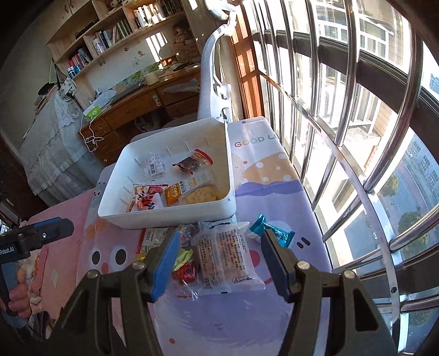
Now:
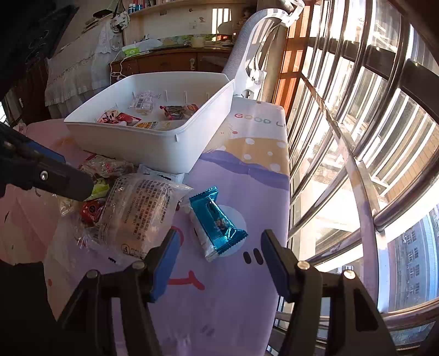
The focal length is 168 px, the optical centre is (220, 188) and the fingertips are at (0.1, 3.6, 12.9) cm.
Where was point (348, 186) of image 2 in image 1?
[339, 164]
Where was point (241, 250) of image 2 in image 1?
[295, 242]
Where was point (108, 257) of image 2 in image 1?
[221, 293]
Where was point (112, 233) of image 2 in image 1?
[221, 276]
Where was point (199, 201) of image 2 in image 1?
[258, 228]
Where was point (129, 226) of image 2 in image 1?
[231, 266]
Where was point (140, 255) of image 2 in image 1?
[247, 278]
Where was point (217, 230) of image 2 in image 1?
[278, 239]
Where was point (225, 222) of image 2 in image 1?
[279, 232]
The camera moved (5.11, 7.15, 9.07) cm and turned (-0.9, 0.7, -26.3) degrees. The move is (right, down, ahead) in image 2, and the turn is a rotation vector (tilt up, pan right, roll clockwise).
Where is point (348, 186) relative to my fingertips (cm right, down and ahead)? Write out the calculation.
Match in image 1: (339, 164)
Lens distortion: too large to triangulate
Depth by eye ≈ 22.2 cm
Right of the camera ≈ 21.4 cm
Down from the camera ≈ -0.4 cm
Offset = (right, down, depth) − fingertips = (21.4, -0.4, 22.2) − (0.1, 3.6, 12.9) = (21.3, -4.0, 9.3) cm
Between the fingers? no
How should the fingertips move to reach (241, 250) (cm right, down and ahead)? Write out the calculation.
Match in image 1: (295, 242)
Lens distortion: too large to triangulate
Depth by eye ≈ 18.3 cm
Right of the camera ≈ 2.5 cm
Down from the camera ≈ 7.1 cm
Offset = (right, down, depth) − fingertips = (2.5, 7.1, 18.3) − (0.1, 3.6, 12.9) = (2.4, 3.5, 5.4) cm
Between the fingers? no
